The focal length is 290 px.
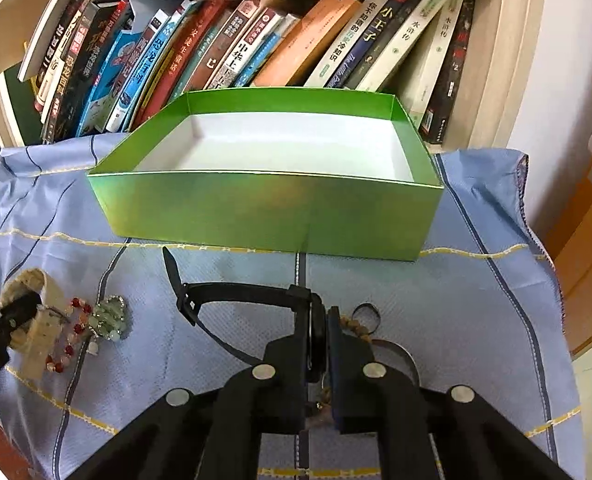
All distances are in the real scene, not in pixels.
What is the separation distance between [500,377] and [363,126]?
12.27 inches

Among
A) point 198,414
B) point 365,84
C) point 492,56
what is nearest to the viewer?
point 198,414

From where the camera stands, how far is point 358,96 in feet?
1.009

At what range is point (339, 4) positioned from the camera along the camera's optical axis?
23.7 centimetres

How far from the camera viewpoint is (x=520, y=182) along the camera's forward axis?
0.201 meters

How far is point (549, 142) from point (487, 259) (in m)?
0.283

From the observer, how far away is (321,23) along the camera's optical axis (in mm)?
259

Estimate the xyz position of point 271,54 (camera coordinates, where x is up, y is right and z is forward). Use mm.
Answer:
(231, -35, 301)

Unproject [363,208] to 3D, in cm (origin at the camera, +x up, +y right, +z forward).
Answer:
(2.1, 4.4, 18.2)

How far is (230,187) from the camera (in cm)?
18.3

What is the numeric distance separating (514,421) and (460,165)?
0.272 metres

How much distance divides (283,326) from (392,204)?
0.349ft

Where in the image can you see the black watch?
[250,299]

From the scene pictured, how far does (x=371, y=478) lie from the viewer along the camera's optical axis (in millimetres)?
106

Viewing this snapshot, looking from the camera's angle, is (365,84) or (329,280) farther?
(365,84)

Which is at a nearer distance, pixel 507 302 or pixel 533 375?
pixel 533 375

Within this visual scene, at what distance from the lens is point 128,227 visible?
0.748 ft

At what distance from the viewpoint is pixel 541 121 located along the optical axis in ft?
0.886
